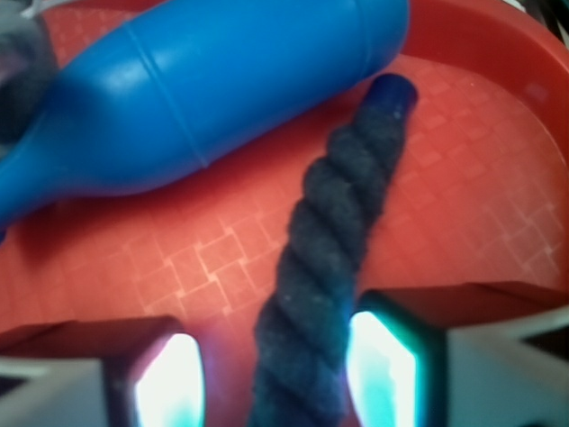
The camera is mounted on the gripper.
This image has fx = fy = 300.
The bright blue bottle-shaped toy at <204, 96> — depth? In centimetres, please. Around 6.3 centimetres.
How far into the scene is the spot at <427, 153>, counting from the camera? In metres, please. Around 0.082 metres.
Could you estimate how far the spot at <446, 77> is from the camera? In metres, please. Around 0.088 metres.
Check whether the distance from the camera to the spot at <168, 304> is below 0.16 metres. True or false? True.
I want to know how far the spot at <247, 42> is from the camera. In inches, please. Around 2.4 inches.
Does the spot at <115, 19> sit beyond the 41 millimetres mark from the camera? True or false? True.
